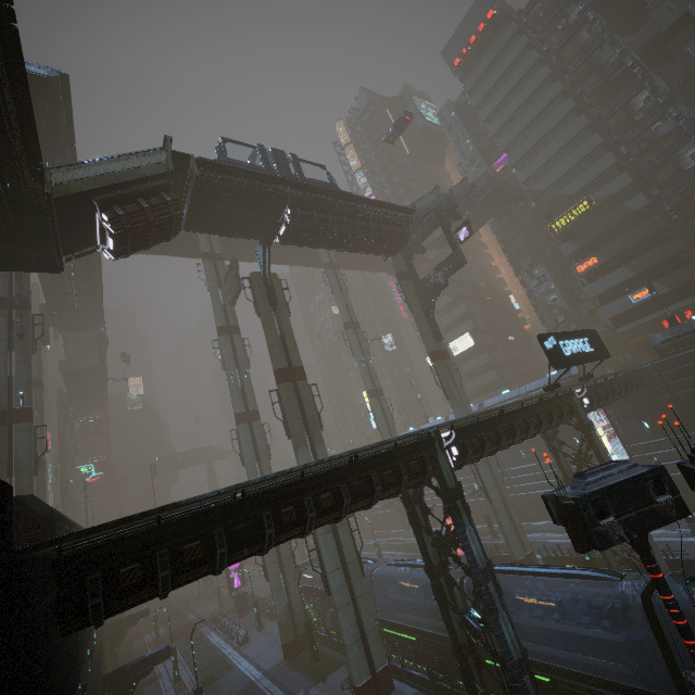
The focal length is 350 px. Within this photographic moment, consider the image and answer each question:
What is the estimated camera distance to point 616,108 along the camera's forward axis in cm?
3891

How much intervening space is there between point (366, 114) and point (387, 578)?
82.4 metres

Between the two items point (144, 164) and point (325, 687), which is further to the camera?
point (325, 687)

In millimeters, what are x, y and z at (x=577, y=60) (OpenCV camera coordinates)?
(27512, -34406, 41625)

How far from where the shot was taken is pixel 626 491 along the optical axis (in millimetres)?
8641

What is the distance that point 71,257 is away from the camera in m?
19.4

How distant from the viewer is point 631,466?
9016mm

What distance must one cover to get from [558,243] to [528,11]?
3072 cm

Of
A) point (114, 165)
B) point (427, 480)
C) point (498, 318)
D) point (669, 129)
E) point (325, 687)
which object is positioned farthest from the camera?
point (498, 318)

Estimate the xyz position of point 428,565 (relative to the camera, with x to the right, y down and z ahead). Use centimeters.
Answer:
(355, 955, 1523)

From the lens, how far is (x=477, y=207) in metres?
47.2

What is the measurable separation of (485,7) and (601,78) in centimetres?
2081

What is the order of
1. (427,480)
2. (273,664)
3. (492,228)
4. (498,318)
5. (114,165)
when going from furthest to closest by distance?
(498,318) → (492,228) → (273,664) → (114,165) → (427,480)

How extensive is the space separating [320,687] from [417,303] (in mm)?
29825

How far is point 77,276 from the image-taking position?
39.5 m

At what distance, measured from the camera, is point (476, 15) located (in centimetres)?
5041

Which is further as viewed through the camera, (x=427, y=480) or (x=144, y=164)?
(x=144, y=164)

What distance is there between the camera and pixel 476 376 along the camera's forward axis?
58219 millimetres

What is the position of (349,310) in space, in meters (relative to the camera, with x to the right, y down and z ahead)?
(0.21, -4.79, 44.47)

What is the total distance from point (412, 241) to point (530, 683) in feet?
115

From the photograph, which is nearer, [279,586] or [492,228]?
[279,586]

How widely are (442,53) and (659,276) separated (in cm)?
4715

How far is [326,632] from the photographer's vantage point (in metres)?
26.2
